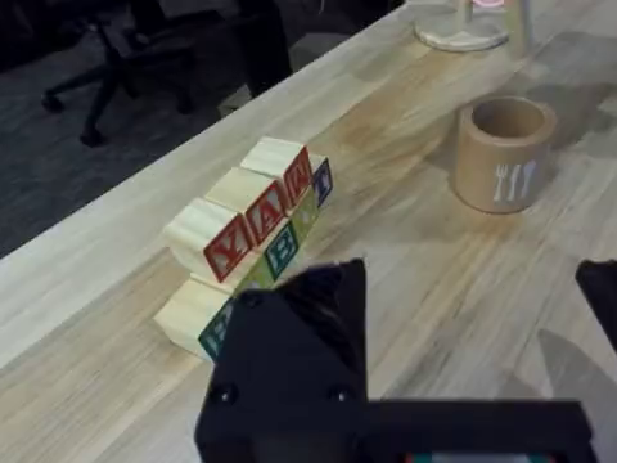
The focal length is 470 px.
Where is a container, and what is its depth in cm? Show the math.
Position in the image: (503, 153)
Opposite edges: (497, 214), (511, 96)
Apparent size = sqrt((511 - 497)**2 + (214 - 96)**2) = 119 px
True size ~ 7.7 cm
Distance from the camera = focal length * true size / apparent size = 470 * 7.7 / 119 = 30.4 cm
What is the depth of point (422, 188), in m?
0.340
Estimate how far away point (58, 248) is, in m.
0.328
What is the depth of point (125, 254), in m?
0.320
